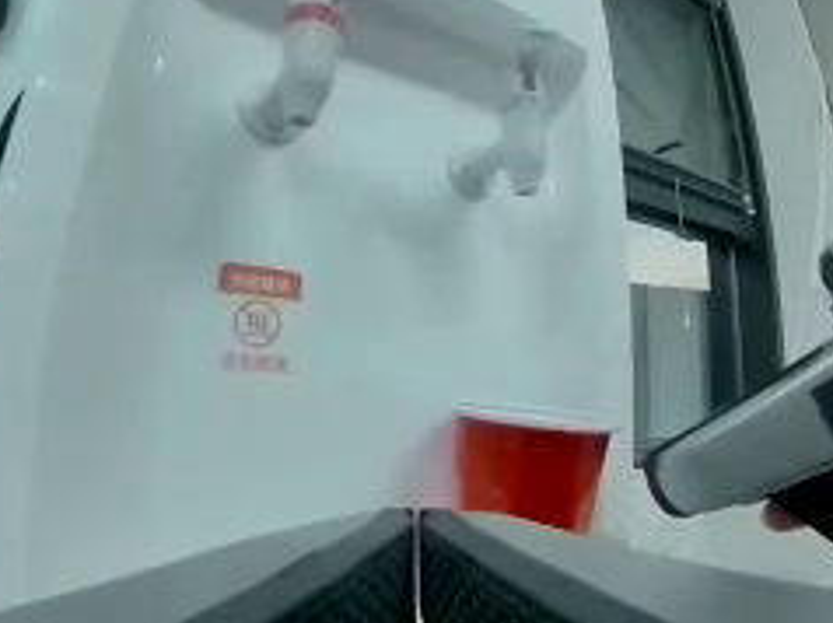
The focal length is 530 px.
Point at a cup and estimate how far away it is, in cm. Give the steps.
Location: (530, 467)
Endpoints: (455, 449), (596, 478)
Apparent span = sqrt((596 - 455)**2 + (478 - 449)**2) = 144 px
Actual span ~ 6.3 cm
Depth = focal length * actual span / apparent span = 530 * 6.3 / 144 = 23.2 cm
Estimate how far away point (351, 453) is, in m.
0.21
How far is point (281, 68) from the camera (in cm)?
18.8
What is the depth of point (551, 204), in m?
0.29
